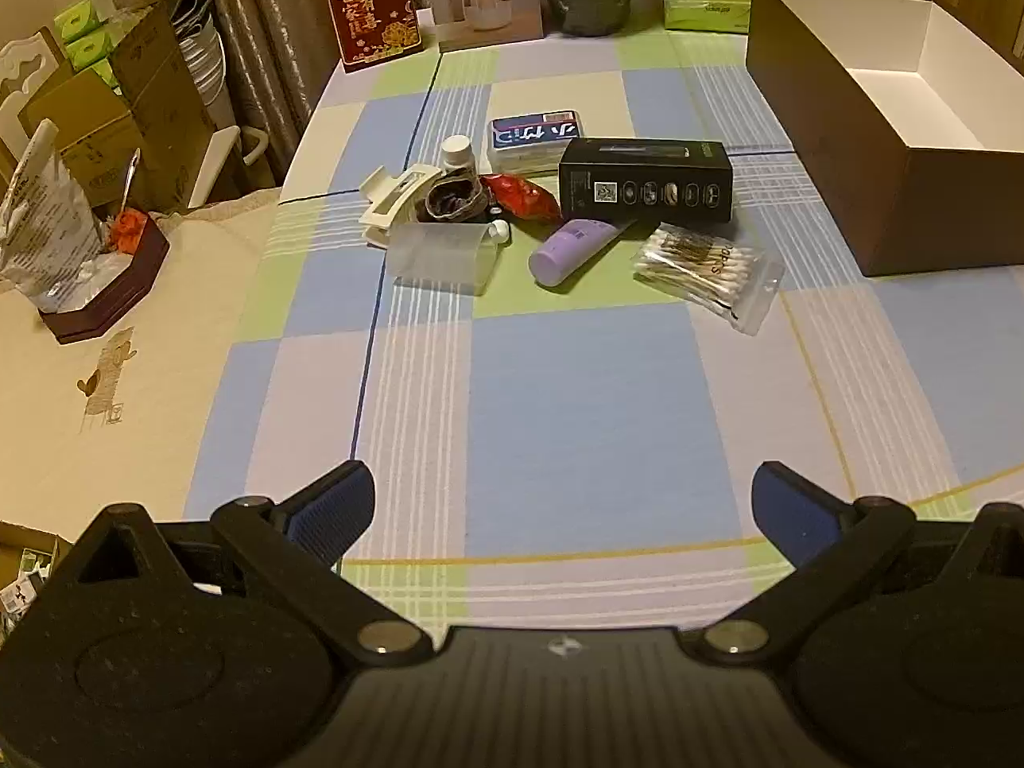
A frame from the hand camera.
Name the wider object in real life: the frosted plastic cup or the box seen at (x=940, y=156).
the box

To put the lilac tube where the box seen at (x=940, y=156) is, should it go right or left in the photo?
right

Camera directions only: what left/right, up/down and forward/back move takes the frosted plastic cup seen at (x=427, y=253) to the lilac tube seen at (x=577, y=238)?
right: 10.8 cm; up: 0.9 cm; back: 0.1 cm

